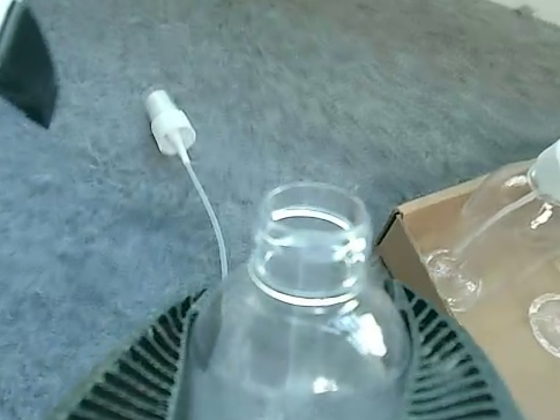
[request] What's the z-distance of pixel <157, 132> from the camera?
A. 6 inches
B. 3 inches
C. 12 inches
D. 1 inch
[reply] C
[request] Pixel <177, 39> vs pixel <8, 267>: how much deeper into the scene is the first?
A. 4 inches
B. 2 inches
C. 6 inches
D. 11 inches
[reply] A
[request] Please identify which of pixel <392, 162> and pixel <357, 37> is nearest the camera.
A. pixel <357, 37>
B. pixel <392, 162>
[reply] B
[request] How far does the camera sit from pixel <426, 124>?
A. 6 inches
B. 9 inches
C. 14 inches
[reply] C
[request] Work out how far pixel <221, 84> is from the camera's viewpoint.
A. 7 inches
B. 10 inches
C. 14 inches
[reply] C
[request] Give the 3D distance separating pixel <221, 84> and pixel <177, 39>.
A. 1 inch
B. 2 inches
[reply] B
